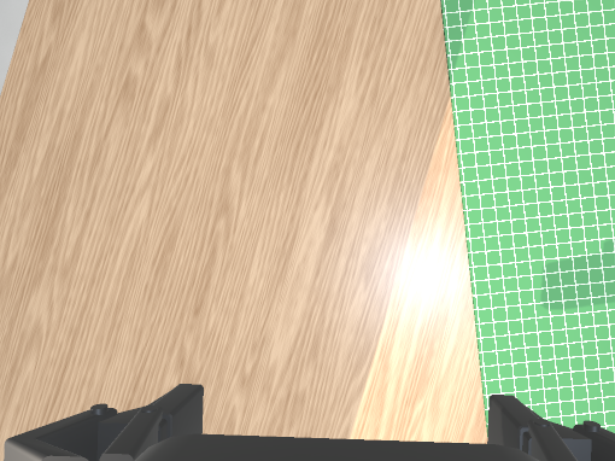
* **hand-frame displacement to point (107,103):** left 16.5 cm, up 16.1 cm, forward 13.5 cm
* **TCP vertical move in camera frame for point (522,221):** up
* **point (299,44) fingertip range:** 24.5 cm
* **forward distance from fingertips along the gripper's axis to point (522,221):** 12.9 cm
